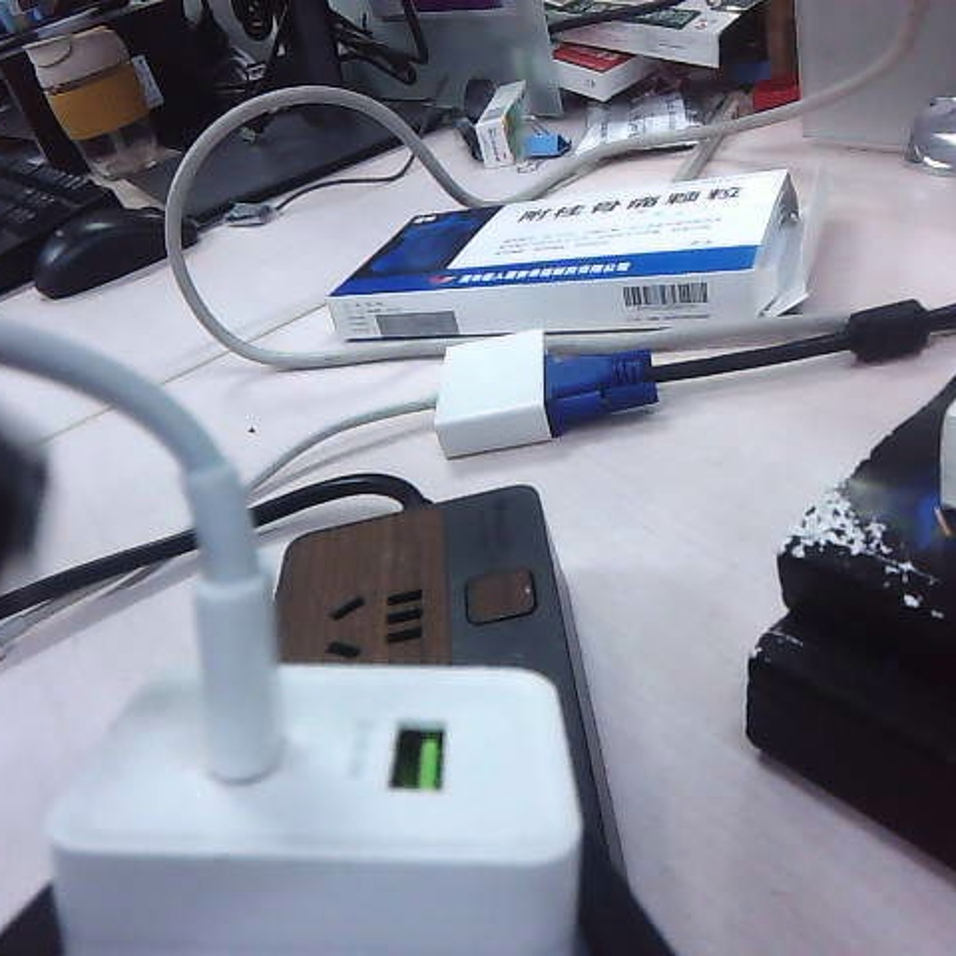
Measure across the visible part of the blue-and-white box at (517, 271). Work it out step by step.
Real size ≈ 20.3 cm
Edges: (332, 293), (802, 239)
Apparent size = √((802 - 332)² + (293 - 239)²) = 473 px
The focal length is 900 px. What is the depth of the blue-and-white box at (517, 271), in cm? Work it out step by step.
Distance from the camera = focal length · real size / apparent size = 900 · 20.3 / 473 = 38.6 cm
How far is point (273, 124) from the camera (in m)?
0.865
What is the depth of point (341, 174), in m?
0.695
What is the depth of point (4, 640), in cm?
29.6
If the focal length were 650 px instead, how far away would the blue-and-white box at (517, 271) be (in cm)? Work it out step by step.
Distance from the camera = focal length · real size / apparent size = 650 · 20.3 / 473 = 27.9 cm
